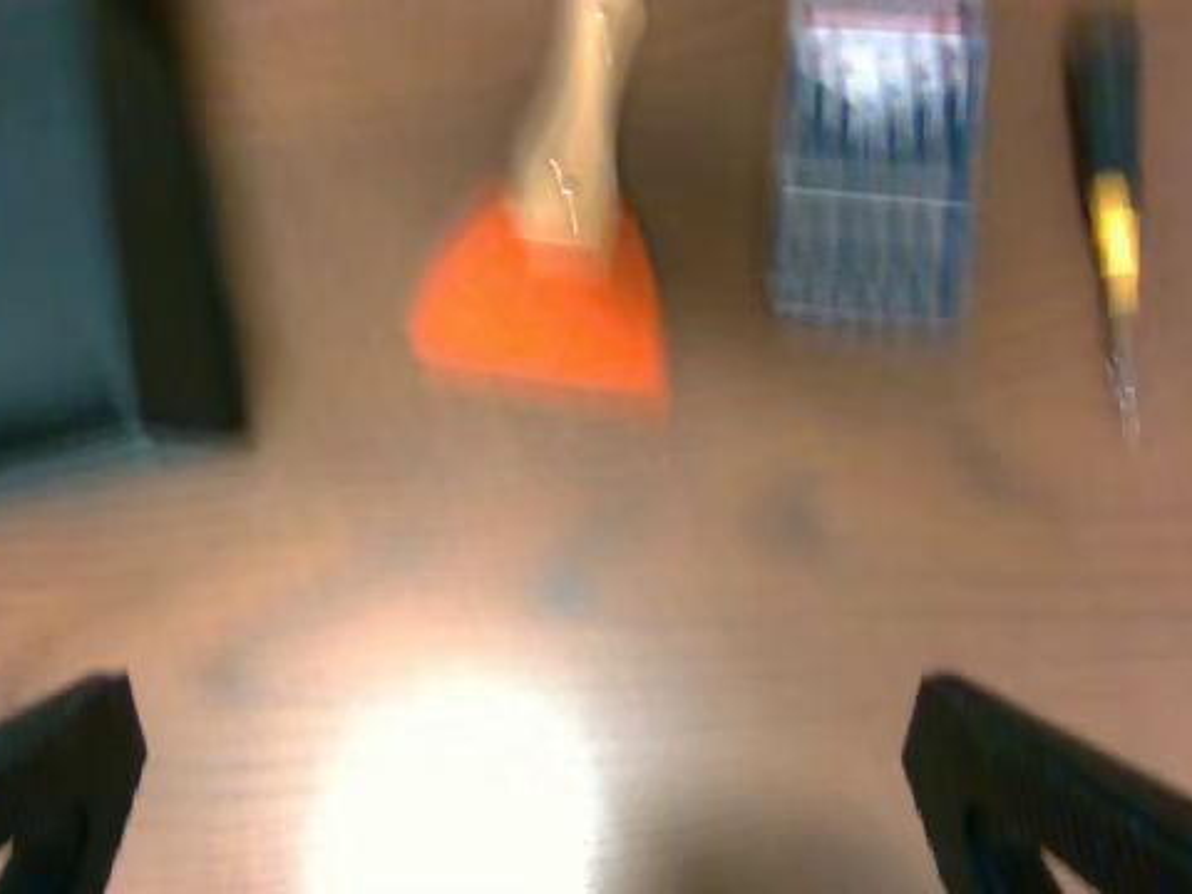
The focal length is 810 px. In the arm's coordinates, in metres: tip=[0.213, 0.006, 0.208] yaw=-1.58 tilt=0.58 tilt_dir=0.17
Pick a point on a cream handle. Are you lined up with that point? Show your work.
Cream handle: pixel (564, 152)
Where the gripper would land: (583, 614)
Error right in the picture ≈ -0.008 m
Error up in the picture ≈ 0.185 m
Picture right, in the arm's axes = (cos(yaw), sin(yaw)) = (cos(-1.58), sin(-1.58)) = (-0.009, -1.000)
Picture up, in the arm's axes = (-sin(yaw), cos(yaw)) = (1.000, -0.009)
Move = error right × picture right + error up × picture up = -0.008 × (-0.009, -1.000) + 0.185 × (1.000, -0.009) = (0.185, 0.006) m
New position = tip + move = (0.213, 0.006) + (0.185, 0.006) = (0.398, 0.012) m
Distance to move = √(0.185² + 0.006²) = 0.185 m
Lined up (within 0.02 m)? 0.185 ≥ 0.02, so no
